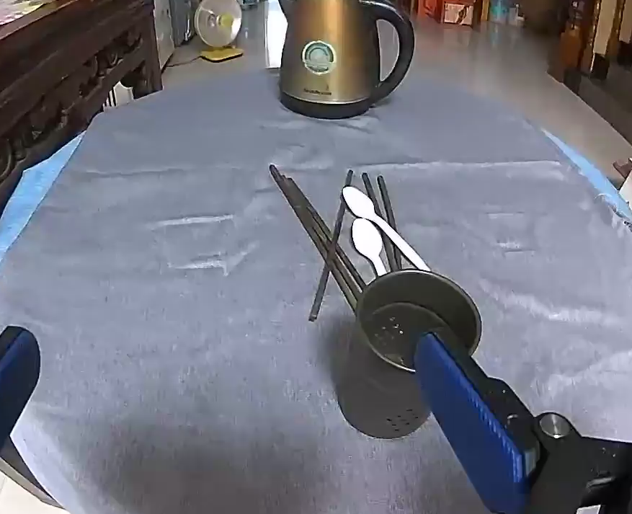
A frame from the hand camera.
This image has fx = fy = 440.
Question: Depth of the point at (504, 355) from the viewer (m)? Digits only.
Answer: 0.370

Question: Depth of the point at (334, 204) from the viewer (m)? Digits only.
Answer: 0.513

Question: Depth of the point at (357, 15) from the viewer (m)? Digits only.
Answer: 0.596

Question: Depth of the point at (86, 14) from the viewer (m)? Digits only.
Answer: 0.595

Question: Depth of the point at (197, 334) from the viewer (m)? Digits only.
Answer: 0.365

